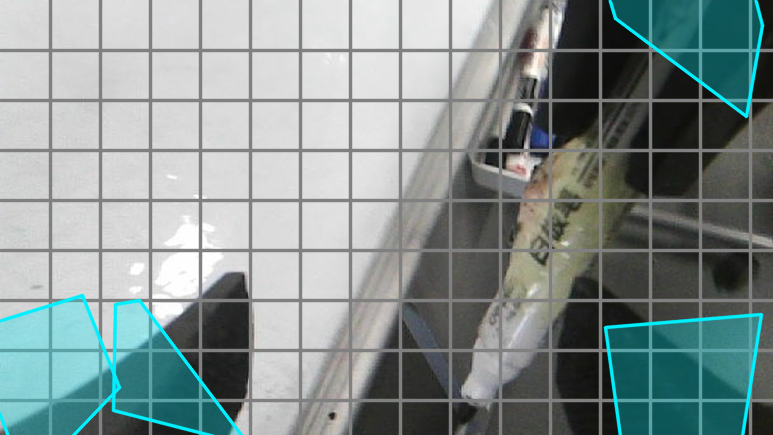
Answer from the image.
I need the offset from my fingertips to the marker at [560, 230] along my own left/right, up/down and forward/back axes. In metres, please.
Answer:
Travel 0.034 meters right, 0.006 meters up and 0.022 meters forward.
